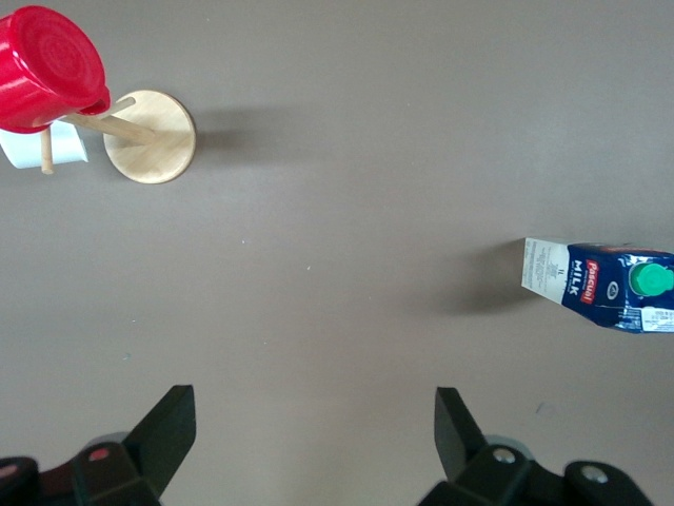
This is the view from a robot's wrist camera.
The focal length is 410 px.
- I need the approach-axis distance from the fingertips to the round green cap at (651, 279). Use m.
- 0.218m.
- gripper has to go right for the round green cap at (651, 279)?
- Yep.
